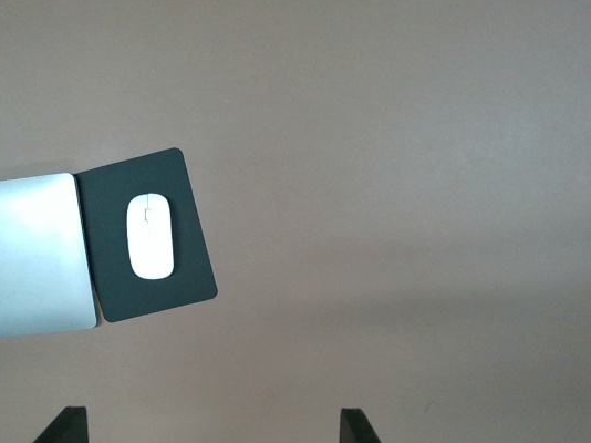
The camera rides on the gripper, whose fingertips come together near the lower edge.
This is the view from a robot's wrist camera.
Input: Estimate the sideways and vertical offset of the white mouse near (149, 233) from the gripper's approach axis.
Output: 10.8 cm left, then 7.3 cm up
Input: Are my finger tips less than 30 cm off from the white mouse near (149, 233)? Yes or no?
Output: no
